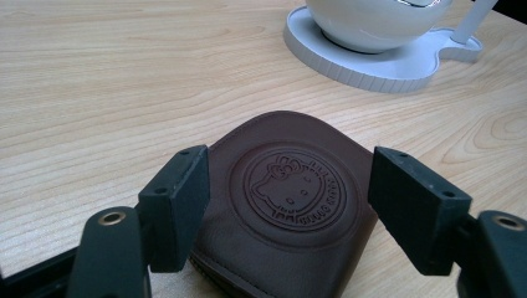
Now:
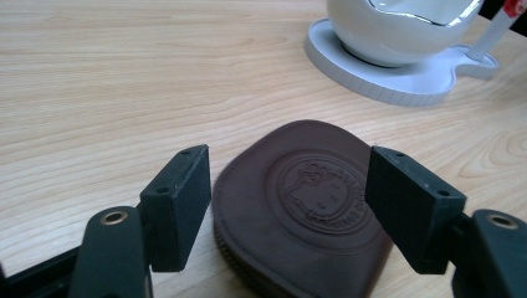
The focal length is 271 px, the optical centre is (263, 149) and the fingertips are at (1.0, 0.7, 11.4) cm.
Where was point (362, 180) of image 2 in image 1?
[335, 172]
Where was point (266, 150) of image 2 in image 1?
[234, 145]
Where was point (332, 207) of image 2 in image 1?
[301, 202]
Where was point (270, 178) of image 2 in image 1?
[236, 174]
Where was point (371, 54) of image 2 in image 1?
[351, 40]
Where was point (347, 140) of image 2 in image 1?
[322, 131]
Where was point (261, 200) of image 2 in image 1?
[225, 198]
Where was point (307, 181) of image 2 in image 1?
[276, 176]
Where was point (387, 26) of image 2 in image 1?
[366, 10]
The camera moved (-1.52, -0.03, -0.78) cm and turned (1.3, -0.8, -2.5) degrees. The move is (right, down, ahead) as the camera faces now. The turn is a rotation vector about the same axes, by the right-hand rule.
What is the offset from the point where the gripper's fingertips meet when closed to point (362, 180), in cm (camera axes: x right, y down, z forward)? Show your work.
In image 1: (335, 172)
Lens distortion: small
Corrected for the turn = (335, 172) rotated by (-1.3, 0.8, 2.5) degrees = (338, 182)
Parallax in x = 338 - 362 = -24 px
Pixels from centre = 338 - 263 = 75 px
Depth = (focal length × move right - pixels from centre × move ahead) / parallax = (271 × (-1.52) - 75 × (-0.78)) / (-24) = (-411.92 - (-58.5)) / (-24) = -353.42 / (-24) = 14.7 cm
Right of the camera = (x - centre x) × depth / focal length = (362 - 263) × 14.7 / 271 = 5.4 cm
Down from the camera = (y - centre y) × depth / focal length = (180 - 149) × 14.7 / 271 = 1.7 cm
Offset = (right, down, depth) - fingertips = (5.4, 1.7, 14.7) - (1.0, 0.7, 11.4) = (4.4, 1.0, 3.3) cm
Is that point where the fingertips would close? no
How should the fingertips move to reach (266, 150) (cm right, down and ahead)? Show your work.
In image 1: (234, 145)
Lens distortion: small
Corrected for the turn = (234, 145) rotated by (-1.3, 0.8, 2.5) degrees = (238, 150)
Parallax in x = 238 - 266 = -28 px
Pixels from centre = 238 - 263 = -25 px
Depth = (focal length × move right - pixels from centre × move ahead) / parallax = (271 × (-1.52) - (-25) × (-0.78)) / (-28) = (-411.92 - 19.5) / (-28) = -431.42 / (-28) = 15.4 cm
Right of the camera = (x - centre x) × depth / focal length = (266 - 263) × 15.4 / 271 = 0.2 cm
Down from the camera = (y - centre y) × depth / focal length = (150 - 149) × 15.4 / 271 = 0.1 cm
Offset = (right, down, depth) - fingertips = (0.2, 0.1, 15.4) - (1.0, 0.7, 11.4) = (-0.8, -0.6, 4.0) cm
Is that point where the fingertips would close? no
